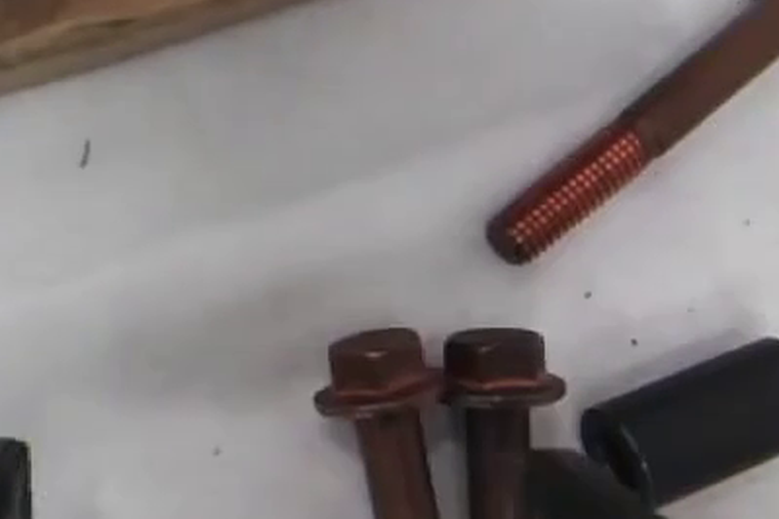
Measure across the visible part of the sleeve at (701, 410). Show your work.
Actual size: about 1.7 cm
Edges: (685, 370), (729, 476)
Size in pixels = sqrt((729 - 685)^2 + (476 - 370)^2) = 115 px
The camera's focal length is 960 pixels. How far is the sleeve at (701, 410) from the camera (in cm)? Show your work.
Distance = focal length * actual size / size in pixels = 960 * 1.7 / 115 = 14.2 cm
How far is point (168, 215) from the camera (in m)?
0.150
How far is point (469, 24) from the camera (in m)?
0.158
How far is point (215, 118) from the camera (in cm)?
15.1
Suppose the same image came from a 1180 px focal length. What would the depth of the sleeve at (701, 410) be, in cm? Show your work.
Distance = focal length * actual size / size in pixels = 1180 * 1.7 / 115 = 17.4 cm
